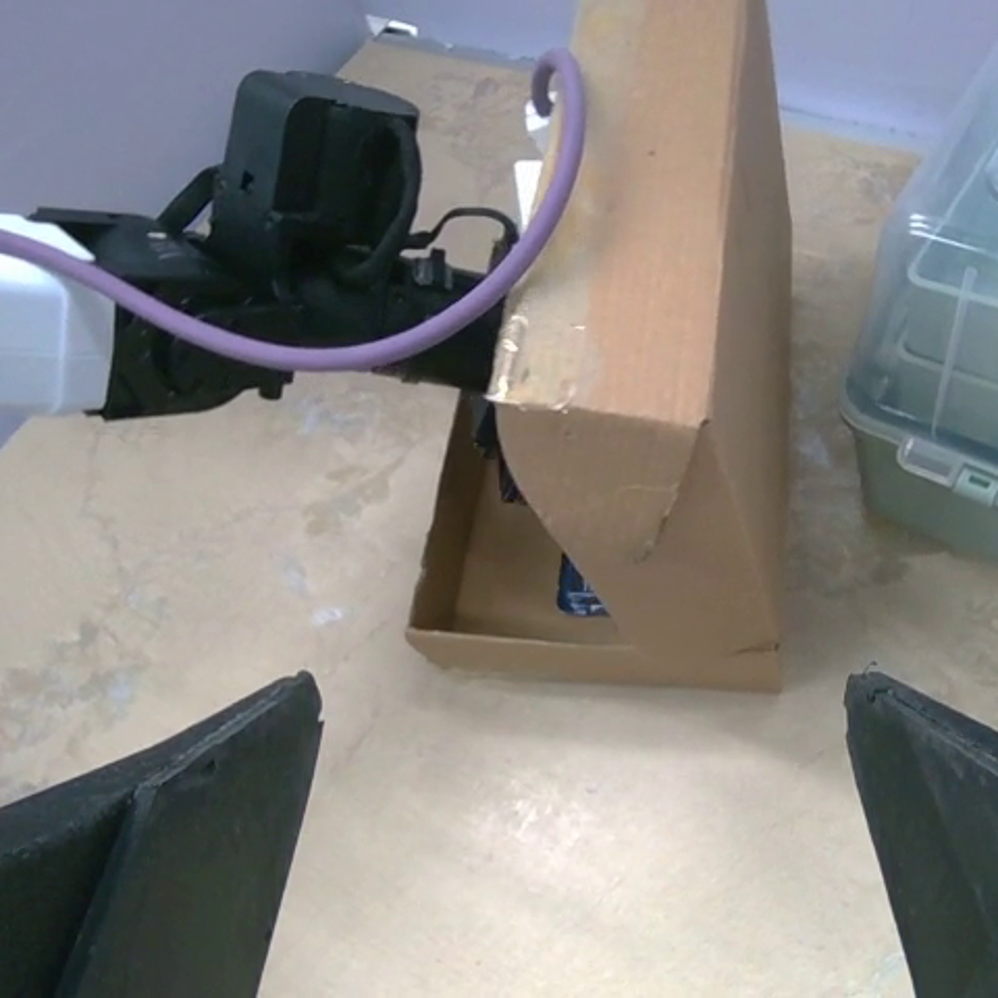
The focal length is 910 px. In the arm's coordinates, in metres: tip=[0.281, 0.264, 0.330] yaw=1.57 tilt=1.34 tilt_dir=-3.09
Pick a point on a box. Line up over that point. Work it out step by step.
Box: pixel (641, 344)
Where the gripper would land: (739, 900)
Error right in the picture: about 0.005 m, after correcting for the viewing angle (in raw pixels, the point is left of the landing spot)
Error up in the picture: about 0.106 m
Picture right, in the arm's axes = (cos(yaw), sin(yaw)) = (cos(1.57), sin(1.57)) = (0.001, 1.000)
Picture up, in the arm's axes = (-sin(yaw), cos(yaw)) = (-1.000, 0.001)
Move = error right * picture right + error up * picture up = 0.005 * (0.001, 1.000) + 0.106 * (-1.000, 0.001) = (-0.106, 0.005) m
Goal = tip + move = (0.281, 0.264) + (-0.106, 0.005) = (0.175, 0.269) m
Distance to move = sqrt((-0.106)^2 + 0.005^2) = 0.106 m
Already lined up (within 0.02 m)? 0.106 >= 0.02, so no
